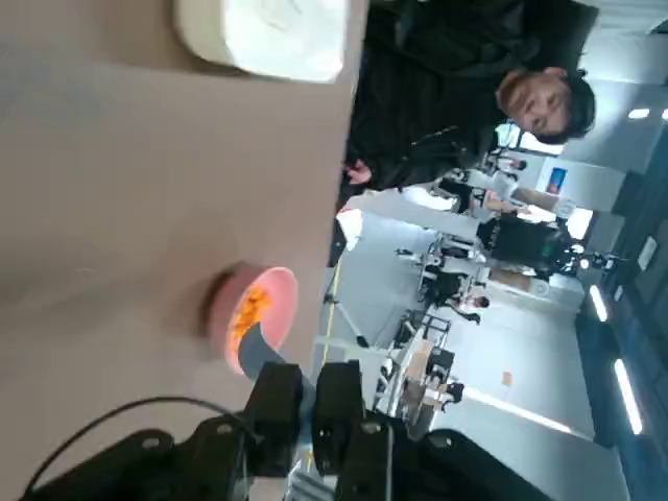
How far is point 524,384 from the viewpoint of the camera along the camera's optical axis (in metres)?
6.67

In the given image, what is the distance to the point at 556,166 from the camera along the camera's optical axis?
7954 millimetres

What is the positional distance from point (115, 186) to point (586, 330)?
8.76 m

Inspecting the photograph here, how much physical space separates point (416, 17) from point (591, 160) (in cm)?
820.4

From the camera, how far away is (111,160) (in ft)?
1.02

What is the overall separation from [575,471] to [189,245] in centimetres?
676.6

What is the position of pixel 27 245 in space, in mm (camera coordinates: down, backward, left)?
(-6, -272, 210)

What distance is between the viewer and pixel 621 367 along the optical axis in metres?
4.69

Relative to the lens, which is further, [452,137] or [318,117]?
[452,137]

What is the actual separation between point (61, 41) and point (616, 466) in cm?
735.7

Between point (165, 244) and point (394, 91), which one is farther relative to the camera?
point (394, 91)

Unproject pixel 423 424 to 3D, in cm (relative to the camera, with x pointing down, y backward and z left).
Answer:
(118.6, -281.1, -60.1)

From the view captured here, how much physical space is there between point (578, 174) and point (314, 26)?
8978mm

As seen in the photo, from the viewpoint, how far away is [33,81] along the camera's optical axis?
24.8cm

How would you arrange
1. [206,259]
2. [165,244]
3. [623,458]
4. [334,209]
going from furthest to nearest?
1. [623,458]
2. [334,209]
3. [206,259]
4. [165,244]

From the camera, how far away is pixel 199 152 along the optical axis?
39.4 cm

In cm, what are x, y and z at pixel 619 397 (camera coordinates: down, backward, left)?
(216.4, -607.5, -428.6)

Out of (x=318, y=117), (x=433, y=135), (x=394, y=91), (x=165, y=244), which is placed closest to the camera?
(x=165, y=244)

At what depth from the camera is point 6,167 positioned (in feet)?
0.81

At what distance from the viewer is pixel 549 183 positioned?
26.577 feet

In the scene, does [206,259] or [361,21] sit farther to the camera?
[361,21]

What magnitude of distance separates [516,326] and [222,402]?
817.3 centimetres

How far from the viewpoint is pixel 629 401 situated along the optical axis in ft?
13.97
